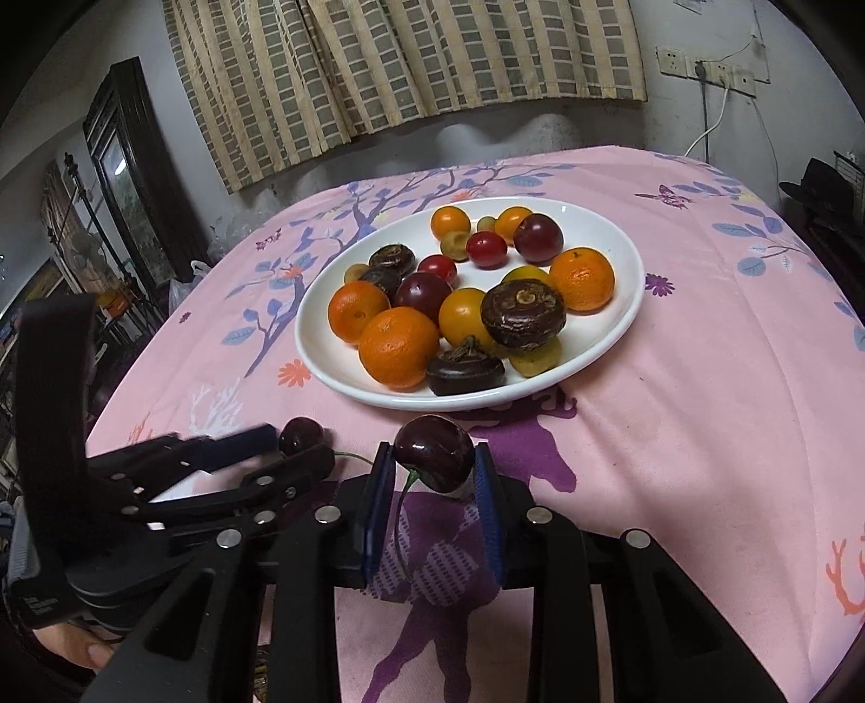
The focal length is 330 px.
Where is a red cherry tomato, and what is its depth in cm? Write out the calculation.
Location: (487, 250)
Edge pixels: (466, 249), (507, 249)
Span in the image = 507 - 466 = 41 px
True span: about 3.2 cm
Distance = focal length * true span / span in the image = 330 * 3.2 / 41 = 25.8 cm
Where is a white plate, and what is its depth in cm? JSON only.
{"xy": [581, 228], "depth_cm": 24.4}
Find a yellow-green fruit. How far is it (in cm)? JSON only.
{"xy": [530, 364], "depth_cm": 16.2}
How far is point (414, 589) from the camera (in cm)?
12.4
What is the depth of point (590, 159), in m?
0.40
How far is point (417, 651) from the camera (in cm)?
10.2
